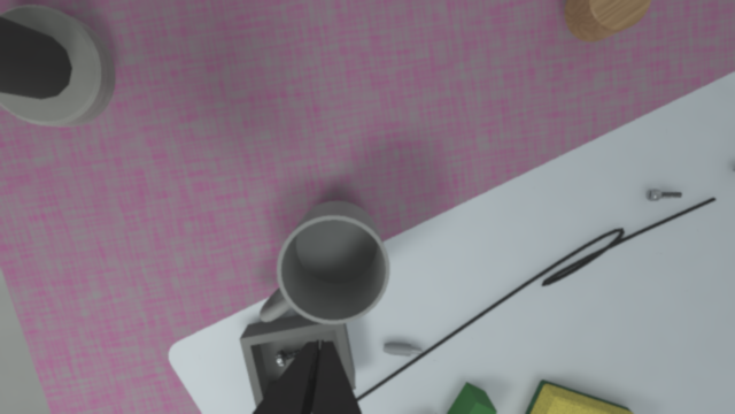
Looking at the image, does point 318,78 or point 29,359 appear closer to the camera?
point 318,78

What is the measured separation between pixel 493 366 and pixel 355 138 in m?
0.262

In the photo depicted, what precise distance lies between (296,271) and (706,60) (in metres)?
0.413

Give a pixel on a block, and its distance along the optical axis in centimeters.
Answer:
(472, 401), 33.2 centimeters

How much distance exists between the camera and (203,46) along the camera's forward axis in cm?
29.7

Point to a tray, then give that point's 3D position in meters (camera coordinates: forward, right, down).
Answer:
[285,328], at (0.312, -0.072, 0.107)

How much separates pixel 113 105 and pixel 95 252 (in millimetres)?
131

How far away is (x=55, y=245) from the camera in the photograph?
31.4 cm

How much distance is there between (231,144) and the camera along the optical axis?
12.20 inches

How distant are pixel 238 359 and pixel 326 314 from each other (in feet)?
0.446

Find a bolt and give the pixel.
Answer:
[285,357]

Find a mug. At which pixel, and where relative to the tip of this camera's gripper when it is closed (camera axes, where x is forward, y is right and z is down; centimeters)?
(331, 266), offset (21.5, -1.9, 0.9)

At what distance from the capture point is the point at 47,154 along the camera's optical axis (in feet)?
0.993

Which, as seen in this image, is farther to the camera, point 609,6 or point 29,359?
point 29,359

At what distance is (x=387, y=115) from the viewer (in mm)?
314

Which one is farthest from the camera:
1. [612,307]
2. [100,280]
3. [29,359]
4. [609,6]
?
[29,359]

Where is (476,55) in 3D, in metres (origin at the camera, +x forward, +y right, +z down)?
(0.310, 0.095, -0.132)

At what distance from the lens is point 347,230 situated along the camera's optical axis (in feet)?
1.057

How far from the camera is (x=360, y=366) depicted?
347 mm

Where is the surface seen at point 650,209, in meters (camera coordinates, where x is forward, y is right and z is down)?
(0.340, 0.271, 0.003)

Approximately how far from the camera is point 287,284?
0.260 m

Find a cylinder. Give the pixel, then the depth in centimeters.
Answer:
[602, 17], 27.9 centimeters

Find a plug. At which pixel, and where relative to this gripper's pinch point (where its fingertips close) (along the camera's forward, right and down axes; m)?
(401, 349), offset (0.224, 0.047, 0.088)
